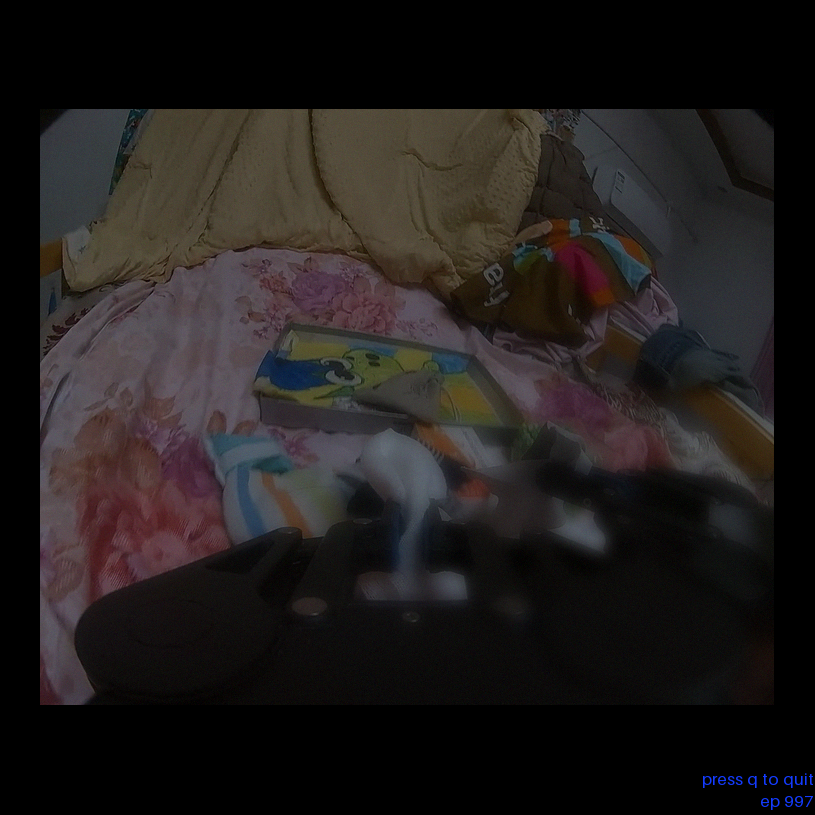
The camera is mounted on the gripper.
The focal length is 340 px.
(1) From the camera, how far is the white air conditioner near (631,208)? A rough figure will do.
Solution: 124 centimetres
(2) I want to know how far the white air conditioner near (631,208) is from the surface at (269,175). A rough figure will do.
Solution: 169 centimetres
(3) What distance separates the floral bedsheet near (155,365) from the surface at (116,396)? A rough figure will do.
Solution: 9 centimetres
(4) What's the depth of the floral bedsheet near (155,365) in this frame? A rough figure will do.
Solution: 27 centimetres
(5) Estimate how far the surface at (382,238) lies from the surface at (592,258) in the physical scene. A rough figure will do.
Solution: 48 centimetres
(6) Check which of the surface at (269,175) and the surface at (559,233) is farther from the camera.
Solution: the surface at (559,233)
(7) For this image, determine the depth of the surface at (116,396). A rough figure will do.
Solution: 19 centimetres
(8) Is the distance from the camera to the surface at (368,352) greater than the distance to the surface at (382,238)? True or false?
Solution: false
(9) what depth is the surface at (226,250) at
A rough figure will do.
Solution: 56 centimetres
